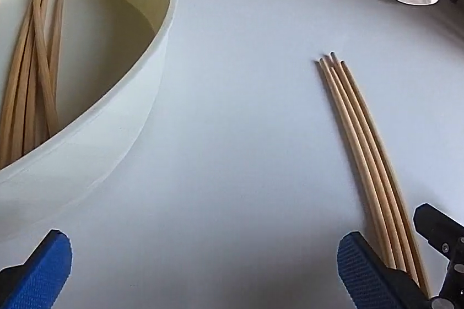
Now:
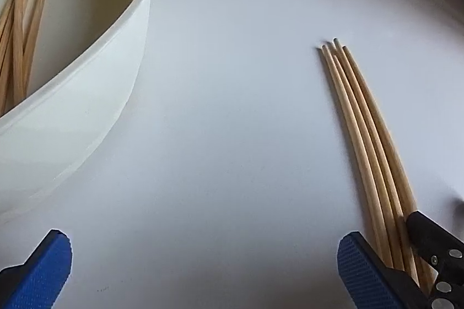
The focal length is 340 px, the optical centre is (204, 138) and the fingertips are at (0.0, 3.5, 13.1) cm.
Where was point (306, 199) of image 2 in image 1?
[311, 202]
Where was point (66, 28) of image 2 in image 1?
[87, 44]
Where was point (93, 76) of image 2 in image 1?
[129, 96]
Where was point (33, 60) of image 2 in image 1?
[58, 74]
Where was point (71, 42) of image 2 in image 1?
[93, 57]
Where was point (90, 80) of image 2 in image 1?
[127, 100]
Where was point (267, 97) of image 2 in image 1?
[272, 109]
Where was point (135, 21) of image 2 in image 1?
[162, 45]
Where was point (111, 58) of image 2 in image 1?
[142, 82]
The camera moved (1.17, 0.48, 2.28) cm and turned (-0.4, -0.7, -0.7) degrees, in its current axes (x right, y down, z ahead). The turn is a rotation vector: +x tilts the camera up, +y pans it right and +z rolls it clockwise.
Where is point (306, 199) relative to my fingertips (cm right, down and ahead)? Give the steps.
In image 1: (311, 202)
Lens distortion: small
Without the rotation = (311, 202) rotated by (0.4, 0.7, 0.7) degrees = (315, 201)
Parallax in x = 315 - 306 = 9 px, too small to triangulate
Depth ≈ 17.8 cm
Right of the camera ≈ 5.6 cm
Down from the camera ≈ 3.4 cm
From the fingertips = (right, down, depth) - fingertips = (5.6, 3.4, 17.8) - (0.0, 3.5, 13.1) = (5.6, -0.1, 4.7) cm
Would closing now pinch that exact spot? no
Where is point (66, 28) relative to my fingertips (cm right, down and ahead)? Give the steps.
In image 1: (87, 44)
Lens distortion: too large to triangulate
Depth ≈ 21.5 cm
Right of the camera ≈ -9.7 cm
Down from the camera ≈ -7.7 cm
From the fingertips = (right, down, depth) - fingertips = (-9.7, -7.7, 21.5) - (0.0, 3.5, 13.1) = (-9.7, -11.2, 8.4) cm
Would closing now pinch that exact spot? no
